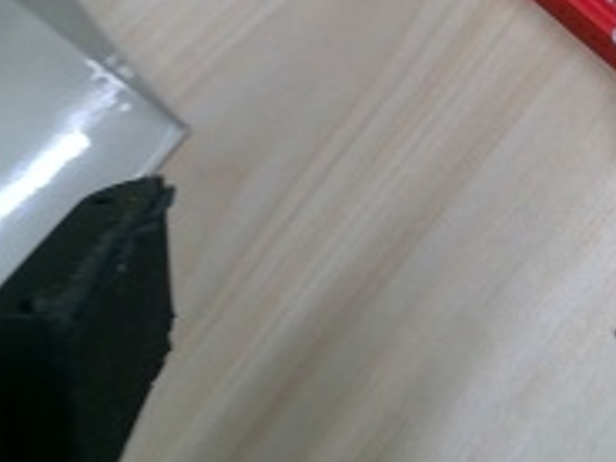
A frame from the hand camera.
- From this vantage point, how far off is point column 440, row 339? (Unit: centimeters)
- Around 19.3 cm
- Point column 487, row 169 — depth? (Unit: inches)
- Around 7.9 in
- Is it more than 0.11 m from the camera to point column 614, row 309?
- Yep
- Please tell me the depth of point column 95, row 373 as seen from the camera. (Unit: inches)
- Around 3.0 in
